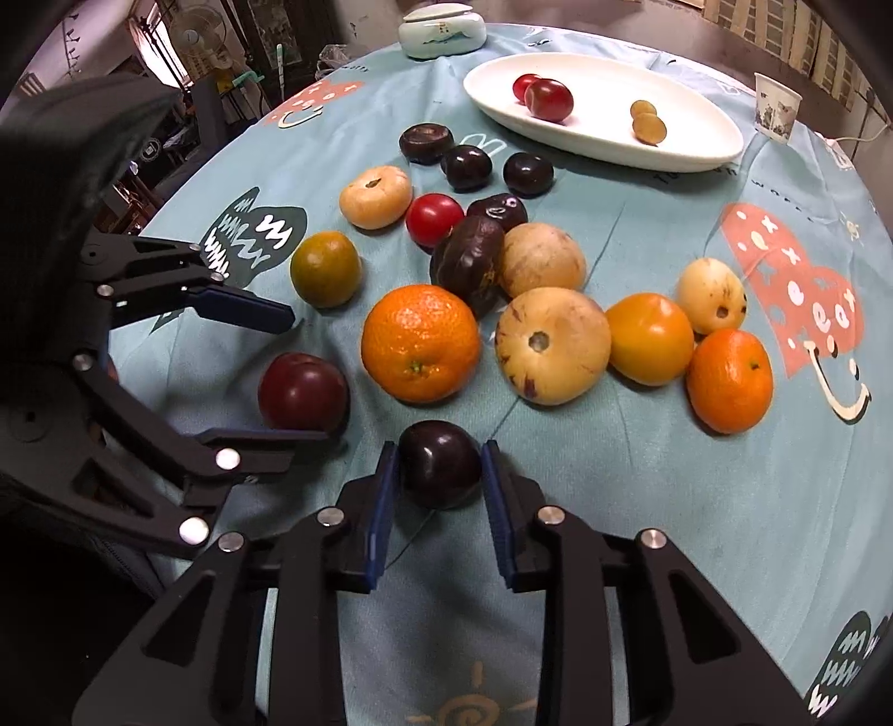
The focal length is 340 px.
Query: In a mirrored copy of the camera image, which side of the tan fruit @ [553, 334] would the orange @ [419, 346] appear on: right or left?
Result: right
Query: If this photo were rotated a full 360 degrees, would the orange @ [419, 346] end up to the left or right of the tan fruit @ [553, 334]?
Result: left
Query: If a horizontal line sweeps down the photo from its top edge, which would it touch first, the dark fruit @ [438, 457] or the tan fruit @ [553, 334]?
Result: the tan fruit
